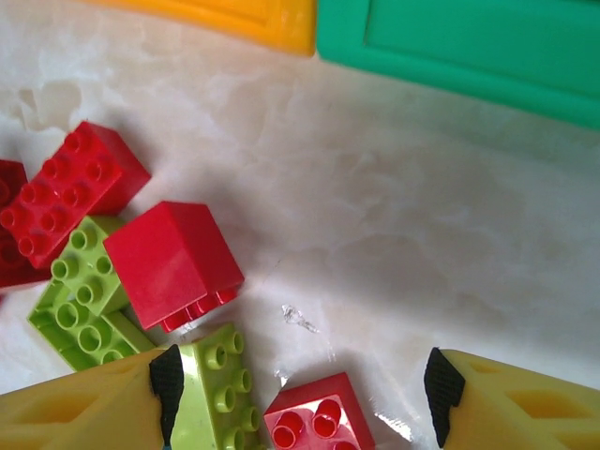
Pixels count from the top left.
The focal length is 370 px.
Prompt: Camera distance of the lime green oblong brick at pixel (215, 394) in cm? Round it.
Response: 14

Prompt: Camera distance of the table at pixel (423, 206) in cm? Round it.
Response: 14

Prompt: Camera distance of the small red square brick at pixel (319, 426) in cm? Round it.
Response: 13

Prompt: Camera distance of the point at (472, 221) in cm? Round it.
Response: 14

